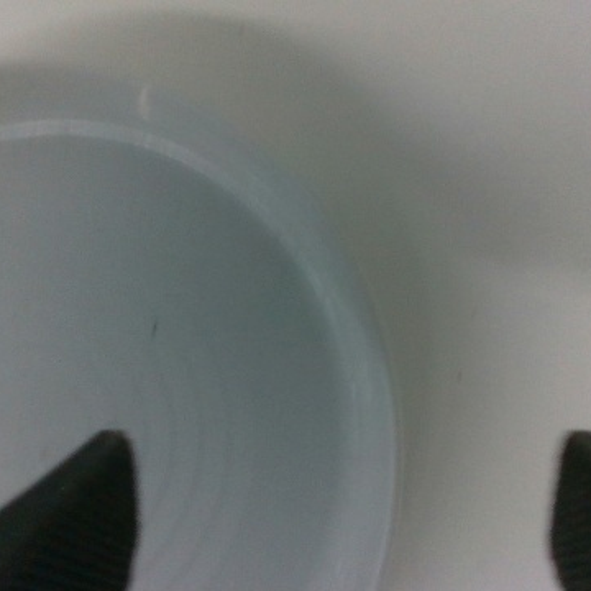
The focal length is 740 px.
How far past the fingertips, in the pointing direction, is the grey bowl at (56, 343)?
69 mm.

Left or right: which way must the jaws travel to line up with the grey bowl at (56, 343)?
Left.

